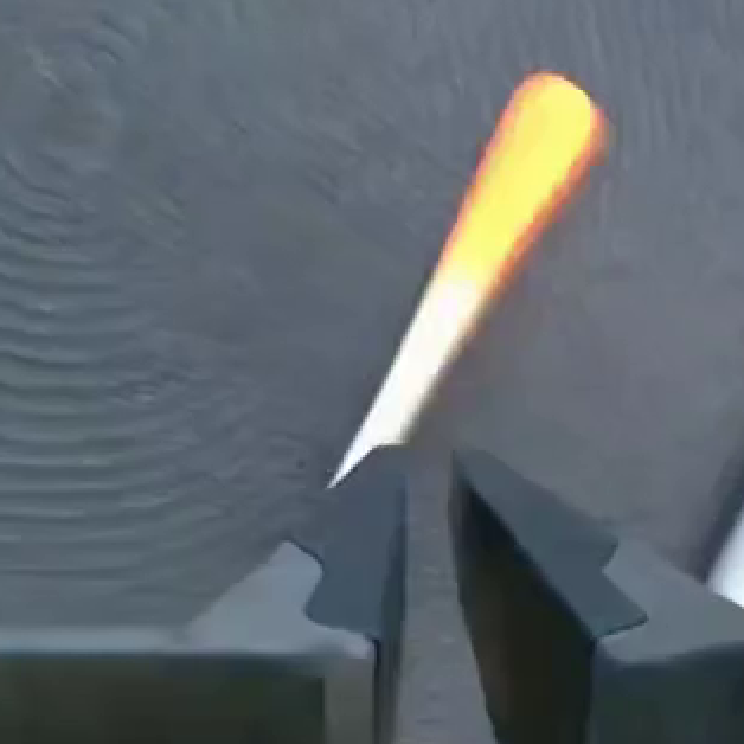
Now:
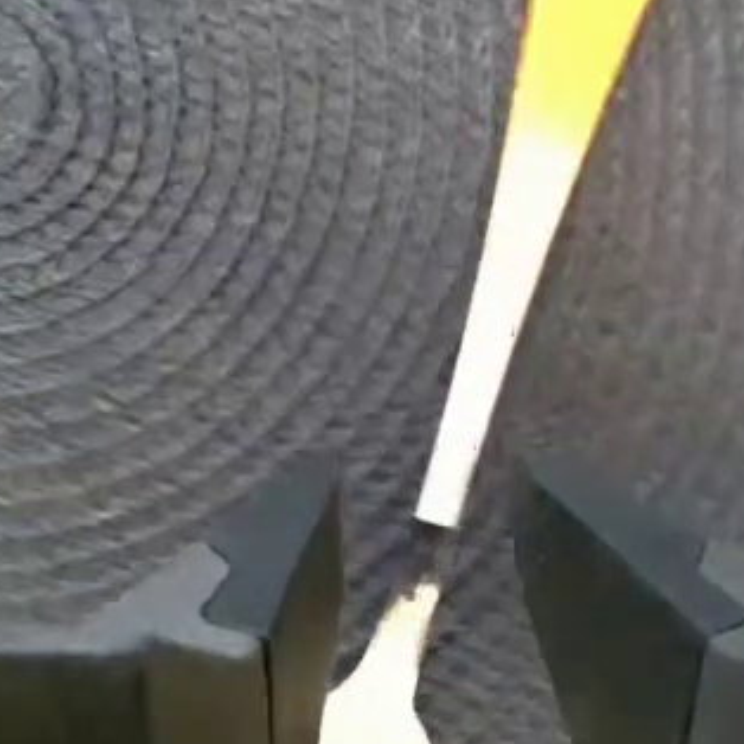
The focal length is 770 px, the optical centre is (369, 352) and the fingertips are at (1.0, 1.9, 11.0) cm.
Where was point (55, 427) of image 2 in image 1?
[69, 391]
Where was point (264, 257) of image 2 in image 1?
[251, 302]
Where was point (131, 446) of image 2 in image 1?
[125, 416]
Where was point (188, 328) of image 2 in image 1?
[186, 342]
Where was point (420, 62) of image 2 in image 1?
[394, 199]
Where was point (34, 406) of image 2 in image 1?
[56, 371]
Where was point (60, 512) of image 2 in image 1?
[56, 454]
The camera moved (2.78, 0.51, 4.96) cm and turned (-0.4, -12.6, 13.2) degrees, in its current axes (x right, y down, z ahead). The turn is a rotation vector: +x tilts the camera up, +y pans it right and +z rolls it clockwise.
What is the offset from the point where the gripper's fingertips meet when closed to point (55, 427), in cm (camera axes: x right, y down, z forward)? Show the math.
Same point in image 1: (69, 391)
Lens distortion: small
Without the rotation = (69, 391) rotated by (0.4, 12.6, -13.2) degrees = (265, 429)
Shift in x = 265 - 55 = 210 px
Pixels from centre = 265 - 369 = -104 px
Depth = (focal length · move right - pixels from centre · move ahead) / shift = (770 · 2.78 - (-104) · 4.96) / 210 = (2140.6 - (-515.84)) / 210 = 2656.44 / 210 = 12.6 cm
Right of the camera = (x - centre x) · depth / focal length = (55 - 369) · 12.6 / 770 = -5.1 cm
Down from the camera = (y - centre y) · depth / focal length = (427 - 352) · 12.6 / 770 = 1.2 cm
From the fingertips = (right, down, depth) - fingertips = (-5.1, 1.2, 12.6) - (1.0, 1.9, 11.0) = (-6.1, -0.7, 1.6) cm
Would closing now pinch that exact spot? no
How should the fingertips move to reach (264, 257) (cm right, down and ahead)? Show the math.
Same point in image 1: (251, 302)
Lens distortion: small
Without the rotation = (251, 302) rotated by (0.4, 12.6, -13.2) degrees = (411, 306)
Shift in x = 411 - 264 = 147 px
Pixels from centre = 411 - 369 = 42 px
Depth = (focal length · move right - pixels from centre · move ahead) / shift = (770 · 2.78 - 42 · 4.96) / 147 = (2140.6 - 208.32) / 147 = 1932.28 / 147 = 13.1 cm
Right of the camera = (x - centre x) · depth / focal length = (264 - 369) · 13.1 / 770 = -1.8 cm
Down from the camera = (y - centre y) · depth / focal length = (257 - 352) · 13.1 / 770 = -1.6 cm
From the fingertips = (right, down, depth) - fingertips = (-1.8, -1.6, 13.1) - (1.0, 1.9, 11.0) = (-2.8, -3.5, 2.1) cm
Would closing now pinch that exact spot? no
